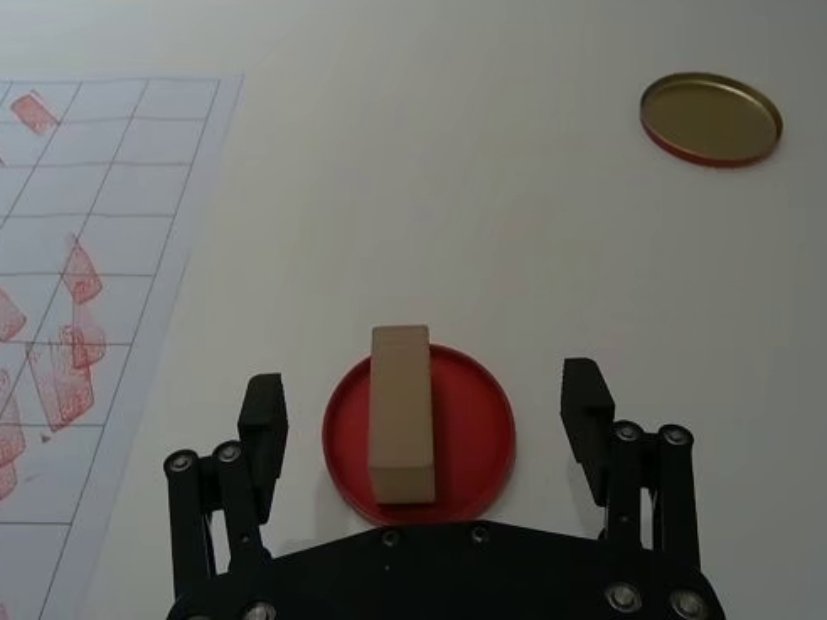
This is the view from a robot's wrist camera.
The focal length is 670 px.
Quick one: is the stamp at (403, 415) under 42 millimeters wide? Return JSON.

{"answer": true}

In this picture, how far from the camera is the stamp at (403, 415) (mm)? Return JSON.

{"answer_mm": 195}

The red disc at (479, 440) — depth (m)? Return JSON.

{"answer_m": 0.224}

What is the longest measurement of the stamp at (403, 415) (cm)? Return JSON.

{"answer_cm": 5.4}

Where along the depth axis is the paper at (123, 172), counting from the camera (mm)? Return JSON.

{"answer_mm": 318}

